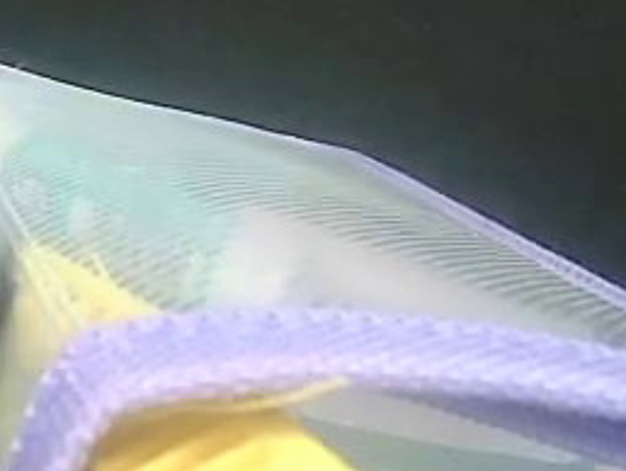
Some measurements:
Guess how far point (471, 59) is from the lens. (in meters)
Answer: 0.34 meters
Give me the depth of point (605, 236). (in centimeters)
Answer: 33 centimeters
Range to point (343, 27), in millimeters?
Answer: 330 millimeters
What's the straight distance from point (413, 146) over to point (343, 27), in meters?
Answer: 0.04 meters
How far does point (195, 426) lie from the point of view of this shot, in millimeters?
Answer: 99 millimeters
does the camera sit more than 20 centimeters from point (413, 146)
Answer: yes
